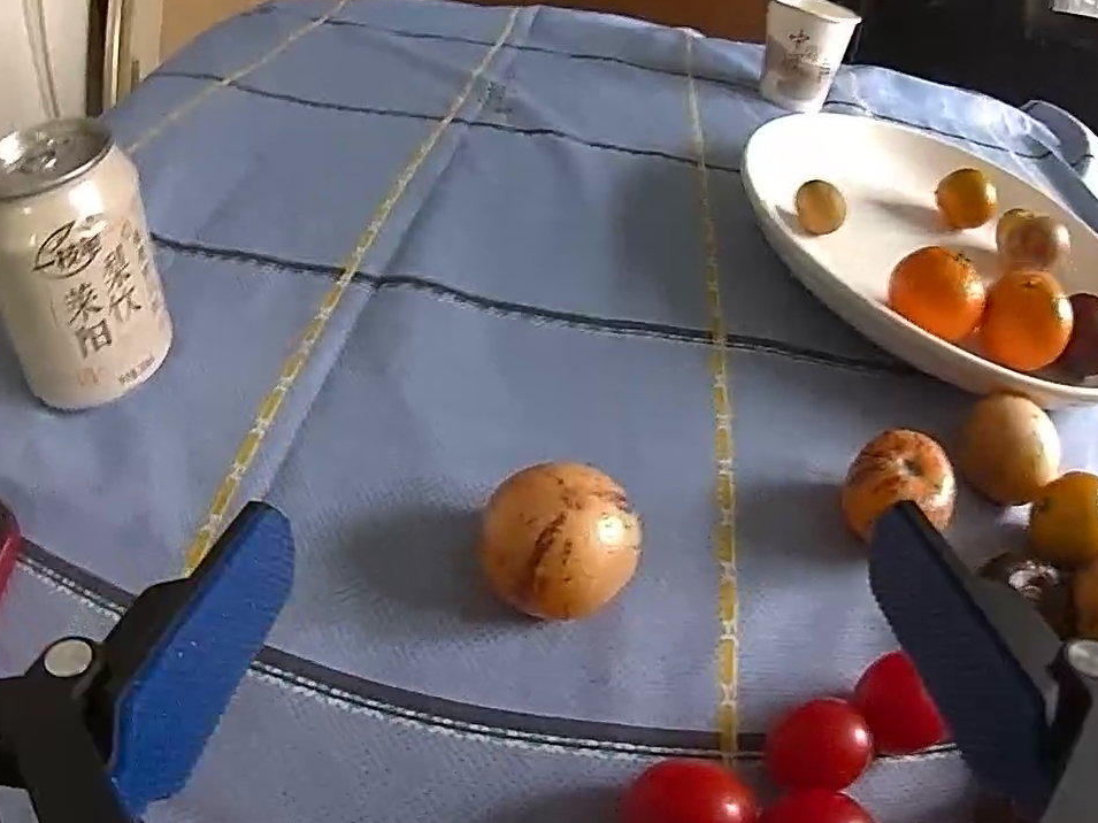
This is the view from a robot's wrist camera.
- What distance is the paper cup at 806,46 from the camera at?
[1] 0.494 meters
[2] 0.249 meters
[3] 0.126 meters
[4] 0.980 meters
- 1
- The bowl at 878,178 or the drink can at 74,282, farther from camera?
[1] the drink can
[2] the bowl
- 2
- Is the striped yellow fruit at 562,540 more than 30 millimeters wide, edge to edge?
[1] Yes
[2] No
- 1
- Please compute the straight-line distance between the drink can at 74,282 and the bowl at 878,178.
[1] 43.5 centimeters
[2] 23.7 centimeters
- 1
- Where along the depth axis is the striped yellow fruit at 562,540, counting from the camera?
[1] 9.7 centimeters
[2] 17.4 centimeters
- 2
